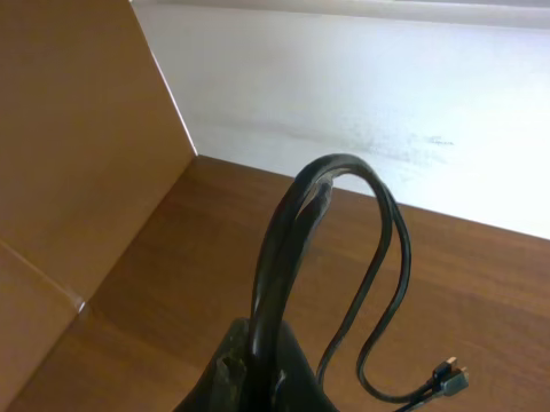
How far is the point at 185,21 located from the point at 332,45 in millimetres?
258

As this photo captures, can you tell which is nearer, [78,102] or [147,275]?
[78,102]

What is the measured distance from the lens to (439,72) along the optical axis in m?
0.508

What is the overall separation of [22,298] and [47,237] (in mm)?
102

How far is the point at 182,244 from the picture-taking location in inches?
29.60

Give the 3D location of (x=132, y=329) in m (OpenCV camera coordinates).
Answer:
(-0.253, 0.218, 0.651)

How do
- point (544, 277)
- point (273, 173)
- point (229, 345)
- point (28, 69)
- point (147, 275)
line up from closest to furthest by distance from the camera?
point (229, 345) → point (28, 69) → point (544, 277) → point (147, 275) → point (273, 173)

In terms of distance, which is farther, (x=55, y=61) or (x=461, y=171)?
(x=461, y=171)

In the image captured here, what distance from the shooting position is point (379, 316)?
0.609 m

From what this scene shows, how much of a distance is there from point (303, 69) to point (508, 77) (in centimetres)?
28.5

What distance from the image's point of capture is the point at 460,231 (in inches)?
27.04

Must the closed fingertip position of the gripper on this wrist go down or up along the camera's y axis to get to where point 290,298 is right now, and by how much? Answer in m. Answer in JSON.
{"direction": "down", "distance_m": 0.127}

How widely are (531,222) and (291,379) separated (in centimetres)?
72.7

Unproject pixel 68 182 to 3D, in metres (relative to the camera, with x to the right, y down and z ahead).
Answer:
(-0.345, -0.039, 0.610)

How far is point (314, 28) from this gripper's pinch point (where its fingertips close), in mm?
529

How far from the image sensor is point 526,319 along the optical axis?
0.577 m

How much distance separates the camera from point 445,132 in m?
0.576

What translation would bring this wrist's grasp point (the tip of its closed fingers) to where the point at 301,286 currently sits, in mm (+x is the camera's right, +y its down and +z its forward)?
(50, 109, 565)

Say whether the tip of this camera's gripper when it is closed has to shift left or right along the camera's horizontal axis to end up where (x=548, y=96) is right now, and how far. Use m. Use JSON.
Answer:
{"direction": "right", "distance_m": 0.348}

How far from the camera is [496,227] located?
68.4cm

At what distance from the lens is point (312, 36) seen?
0.545 metres

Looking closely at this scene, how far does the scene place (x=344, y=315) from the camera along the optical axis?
24.31 inches

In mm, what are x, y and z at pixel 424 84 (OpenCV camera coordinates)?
(212, -173, 530)

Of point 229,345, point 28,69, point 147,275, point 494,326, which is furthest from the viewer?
point 147,275

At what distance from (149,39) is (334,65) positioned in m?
0.357

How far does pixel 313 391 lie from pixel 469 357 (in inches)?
23.63

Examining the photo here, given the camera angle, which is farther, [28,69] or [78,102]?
[78,102]
